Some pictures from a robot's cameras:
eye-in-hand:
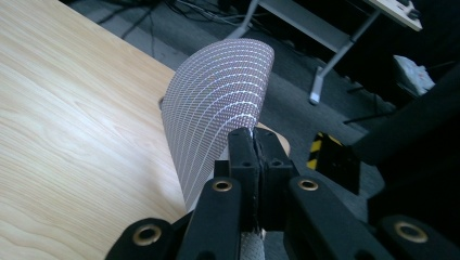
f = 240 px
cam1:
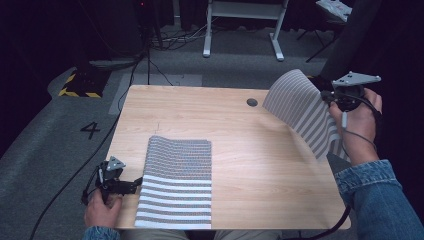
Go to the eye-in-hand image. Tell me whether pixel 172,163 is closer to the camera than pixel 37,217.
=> No.
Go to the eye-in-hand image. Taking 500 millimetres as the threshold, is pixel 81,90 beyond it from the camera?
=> No.
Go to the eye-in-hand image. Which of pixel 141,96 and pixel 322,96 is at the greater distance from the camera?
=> pixel 322,96
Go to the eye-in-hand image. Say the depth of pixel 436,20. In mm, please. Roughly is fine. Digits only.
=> 1547
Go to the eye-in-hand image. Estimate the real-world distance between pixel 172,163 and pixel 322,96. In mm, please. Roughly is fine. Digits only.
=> 1687
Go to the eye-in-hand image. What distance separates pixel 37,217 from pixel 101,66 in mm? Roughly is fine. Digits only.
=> 276
